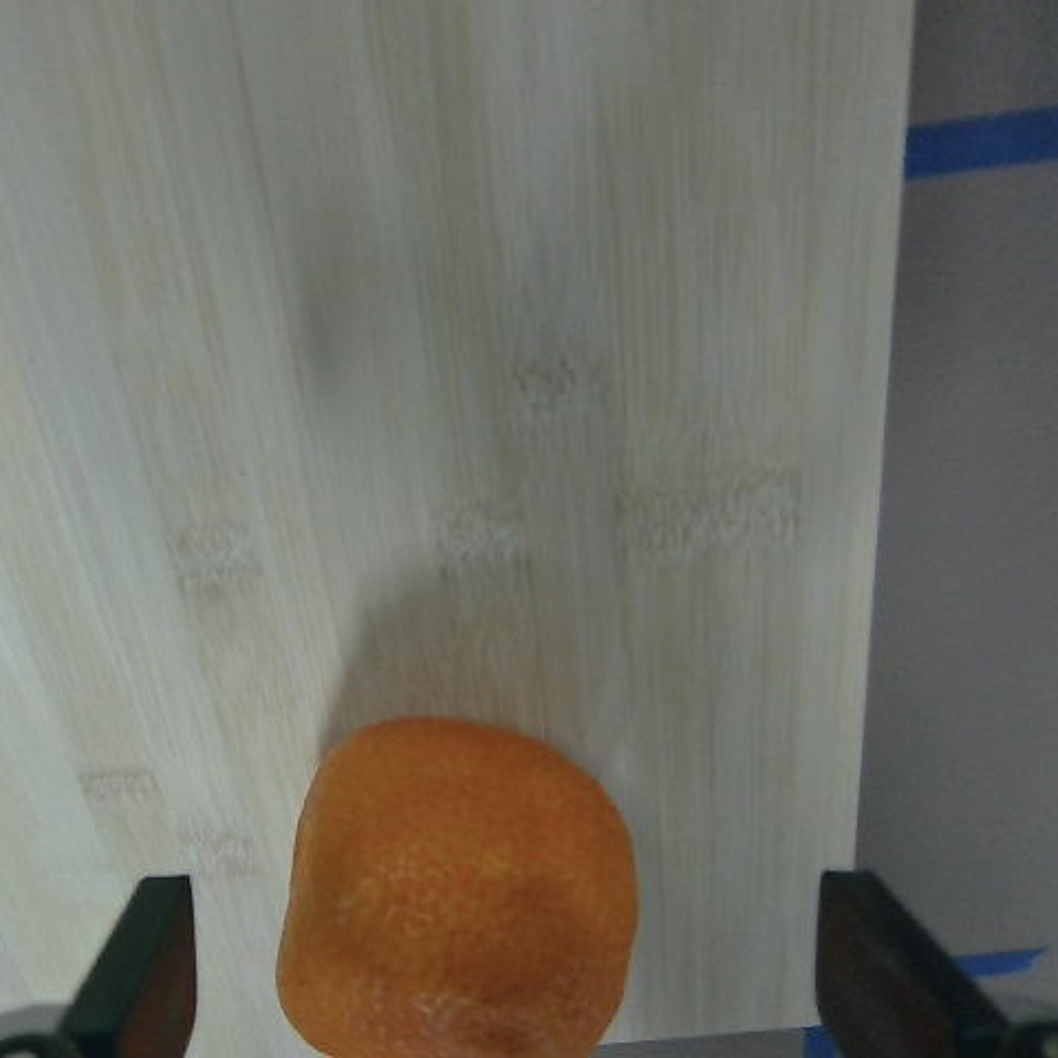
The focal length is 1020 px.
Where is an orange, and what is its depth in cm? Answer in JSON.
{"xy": [463, 913], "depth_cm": 18.5}
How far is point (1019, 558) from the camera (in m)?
0.23
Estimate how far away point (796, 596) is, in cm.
22.2
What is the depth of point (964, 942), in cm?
28.6
